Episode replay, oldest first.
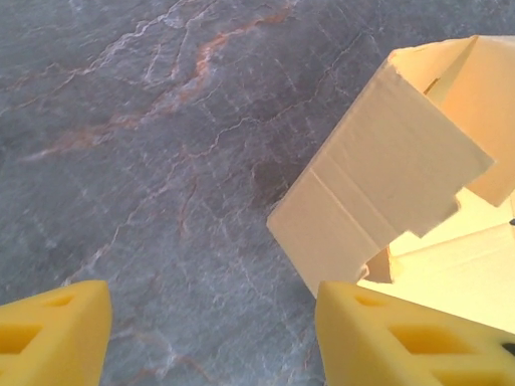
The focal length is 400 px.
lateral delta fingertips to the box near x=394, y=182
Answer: I'd say 0.055 meters to the right.
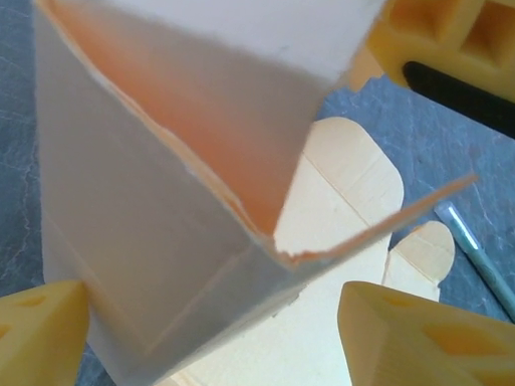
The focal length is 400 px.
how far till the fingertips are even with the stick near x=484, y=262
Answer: That'd be 0.155 meters.
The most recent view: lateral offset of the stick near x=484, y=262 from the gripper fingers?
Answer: That's 0.198 meters to the right.
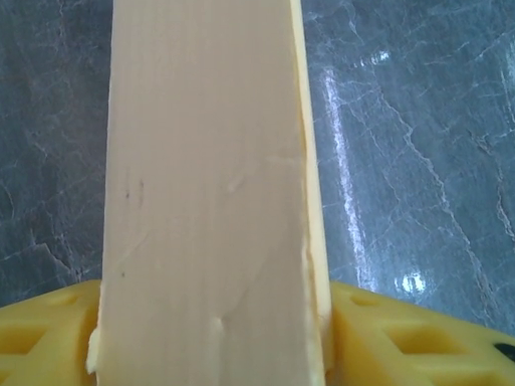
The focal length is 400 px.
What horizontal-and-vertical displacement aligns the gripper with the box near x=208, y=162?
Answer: I'd say 0.001 meters to the left and 0.039 meters up.
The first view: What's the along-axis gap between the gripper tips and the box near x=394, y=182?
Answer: About 0.036 meters, forward only.
